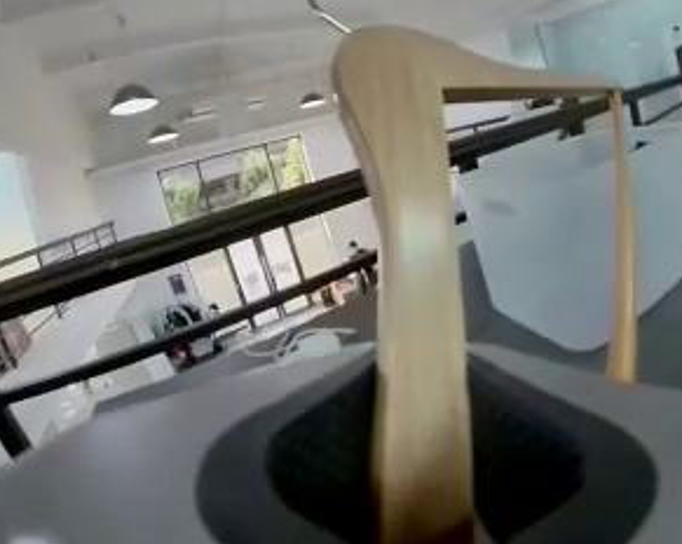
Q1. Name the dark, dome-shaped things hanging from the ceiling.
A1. Pendant lamps

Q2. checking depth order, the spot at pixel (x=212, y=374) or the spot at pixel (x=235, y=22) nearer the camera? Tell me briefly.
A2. The spot at pixel (x=212, y=374) is nearer.

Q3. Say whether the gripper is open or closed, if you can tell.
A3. I can't tell, because no gripper fingers are clearly visible in the photo.

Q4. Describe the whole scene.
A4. A smooth, light wooden piece with a bend at the top stands in the foreground, in front of a grey surface with a black area. Behind it, dark railings cross a bright, white-walled indoor space with hanging lamps. Large windows and glass doors are at the far end, with greenery visible outside.

